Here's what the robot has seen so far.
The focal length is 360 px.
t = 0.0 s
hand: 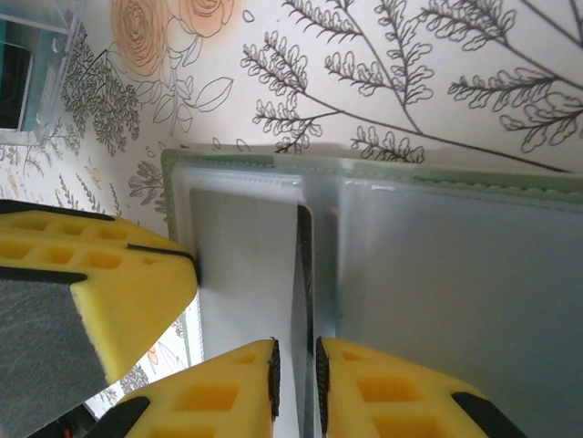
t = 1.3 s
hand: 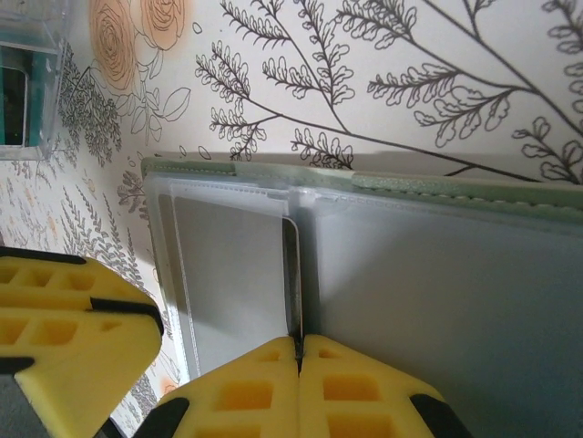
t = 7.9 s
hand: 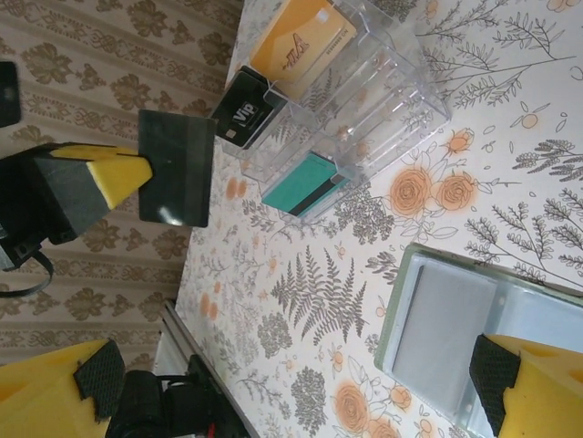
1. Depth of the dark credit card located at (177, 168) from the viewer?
The z-distance from the camera to the dark credit card located at (177, 168) is 0.257 metres.
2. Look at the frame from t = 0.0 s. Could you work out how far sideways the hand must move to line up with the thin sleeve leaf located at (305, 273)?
With respect to the gripper tips, the lateral displacement of the thin sleeve leaf located at (305, 273) is 0.002 metres right.
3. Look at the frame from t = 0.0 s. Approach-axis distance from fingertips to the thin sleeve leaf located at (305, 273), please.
Counting only the direction the gripper points, the thin sleeve leaf located at (305, 273) is ahead of the jaw tips by 0.018 metres.
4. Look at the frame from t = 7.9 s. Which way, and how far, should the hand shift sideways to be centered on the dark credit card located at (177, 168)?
Compared with the fingertips, the dark credit card located at (177, 168) sits off to the side by 0.085 metres left.
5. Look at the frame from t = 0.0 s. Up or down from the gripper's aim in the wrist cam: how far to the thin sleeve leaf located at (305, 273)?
To bring the jaws onto the thin sleeve leaf located at (305, 273) vertically in the wrist view, the gripper should travel 0.013 metres up.
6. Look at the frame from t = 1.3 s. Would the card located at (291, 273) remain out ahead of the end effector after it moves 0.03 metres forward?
No
